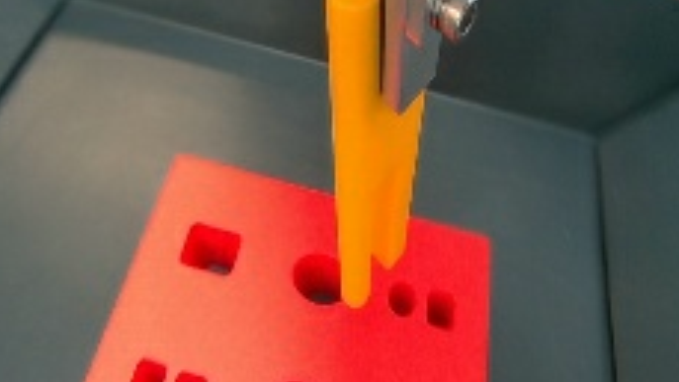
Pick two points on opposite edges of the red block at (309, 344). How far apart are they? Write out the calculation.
Actual size ≈ 23.3 cm
Endpoints: (102, 344), (487, 344)
Size in pixels = 487 − 102 = 385 px
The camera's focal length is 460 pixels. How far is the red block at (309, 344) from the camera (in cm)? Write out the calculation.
Depth = focal length × actual size / size in pixels = 460 × 23.3 / 385 = 27.8 cm
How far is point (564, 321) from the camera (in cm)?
35.0
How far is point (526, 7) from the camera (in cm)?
38.5
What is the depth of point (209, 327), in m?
0.282
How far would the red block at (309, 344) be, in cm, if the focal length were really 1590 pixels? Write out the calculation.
Depth = focal length × actual size / size in pixels = 1590 × 23.3 / 385 = 96.2 cm
